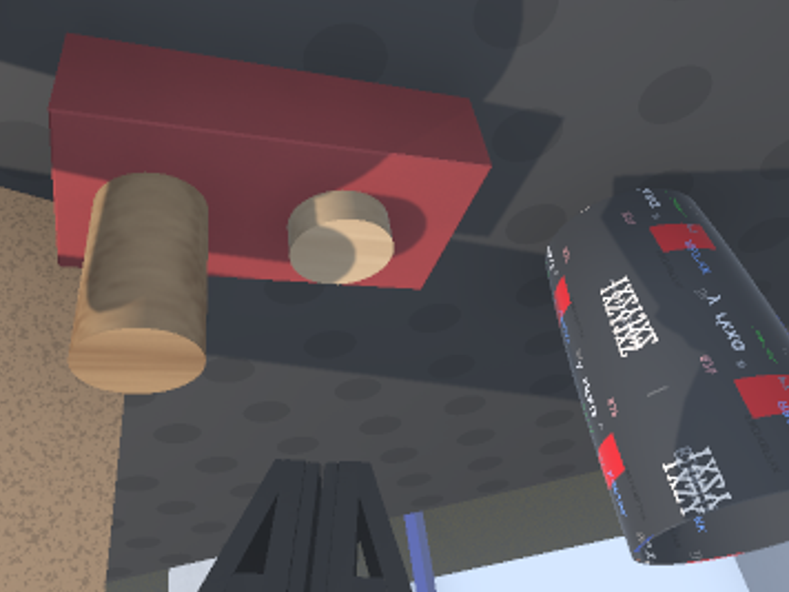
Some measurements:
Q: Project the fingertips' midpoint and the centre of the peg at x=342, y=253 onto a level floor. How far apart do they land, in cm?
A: 1.4
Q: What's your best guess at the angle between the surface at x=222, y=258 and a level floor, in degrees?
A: 0
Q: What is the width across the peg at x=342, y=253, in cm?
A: 2.4
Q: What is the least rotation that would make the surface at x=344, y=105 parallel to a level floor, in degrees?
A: 90
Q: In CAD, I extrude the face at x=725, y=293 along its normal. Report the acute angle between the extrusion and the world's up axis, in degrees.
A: 87
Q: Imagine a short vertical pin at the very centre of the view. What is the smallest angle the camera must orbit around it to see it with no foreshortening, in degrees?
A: 34
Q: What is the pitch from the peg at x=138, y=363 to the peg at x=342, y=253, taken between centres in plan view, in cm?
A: 4.2
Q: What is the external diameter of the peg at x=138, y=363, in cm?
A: 2.4
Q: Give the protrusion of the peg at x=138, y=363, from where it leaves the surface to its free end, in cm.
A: 3.8
